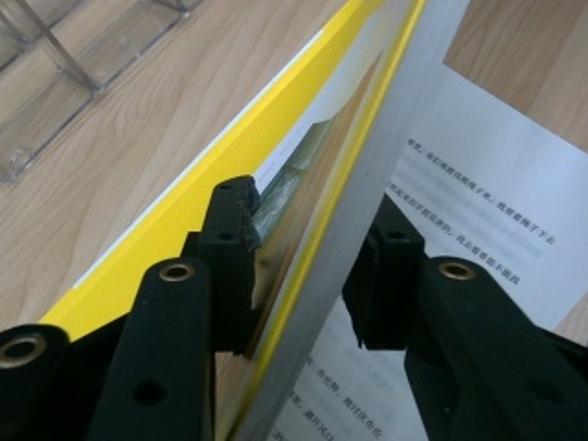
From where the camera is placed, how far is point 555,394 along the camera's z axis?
51 mm

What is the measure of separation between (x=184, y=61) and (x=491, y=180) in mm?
190

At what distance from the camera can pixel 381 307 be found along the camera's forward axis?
0.082 metres

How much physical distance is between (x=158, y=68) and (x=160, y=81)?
0.041 ft

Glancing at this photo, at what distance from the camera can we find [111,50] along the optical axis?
0.260 m

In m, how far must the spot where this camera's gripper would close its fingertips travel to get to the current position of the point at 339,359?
0.071

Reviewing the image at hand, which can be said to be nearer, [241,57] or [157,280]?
[157,280]

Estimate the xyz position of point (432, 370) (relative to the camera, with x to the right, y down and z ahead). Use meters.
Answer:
(0.024, 0.026, 0.071)

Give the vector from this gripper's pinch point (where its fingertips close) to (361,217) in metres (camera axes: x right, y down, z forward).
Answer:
(0.010, -0.003, -0.034)

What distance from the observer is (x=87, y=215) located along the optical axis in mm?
208

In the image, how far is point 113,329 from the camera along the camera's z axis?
7.1 centimetres

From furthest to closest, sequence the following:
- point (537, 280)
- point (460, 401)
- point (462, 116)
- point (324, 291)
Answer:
point (462, 116), point (537, 280), point (324, 291), point (460, 401)

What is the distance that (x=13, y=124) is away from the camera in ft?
0.808

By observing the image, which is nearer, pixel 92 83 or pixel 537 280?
pixel 537 280

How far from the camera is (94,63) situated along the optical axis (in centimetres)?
25.9

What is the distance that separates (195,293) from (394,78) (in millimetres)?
53

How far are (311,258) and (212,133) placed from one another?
0.524 ft

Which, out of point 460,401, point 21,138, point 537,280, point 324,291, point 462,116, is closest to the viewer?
point 460,401

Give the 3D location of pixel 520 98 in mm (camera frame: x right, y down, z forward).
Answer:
(107, -58, 194)

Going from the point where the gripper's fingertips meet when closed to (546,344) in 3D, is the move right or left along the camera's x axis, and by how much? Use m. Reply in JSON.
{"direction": "right", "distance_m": 0.033}

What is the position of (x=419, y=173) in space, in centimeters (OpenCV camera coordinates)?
(5.6, -2.1, 18.4)

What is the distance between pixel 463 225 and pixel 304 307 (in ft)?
0.383

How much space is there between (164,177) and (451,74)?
157 mm

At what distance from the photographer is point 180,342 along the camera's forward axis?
5.7 centimetres

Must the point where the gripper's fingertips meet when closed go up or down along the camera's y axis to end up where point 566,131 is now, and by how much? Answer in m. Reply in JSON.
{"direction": "up", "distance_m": 0.041}

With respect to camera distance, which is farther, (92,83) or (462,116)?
(92,83)

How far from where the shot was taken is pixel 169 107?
0.233 m
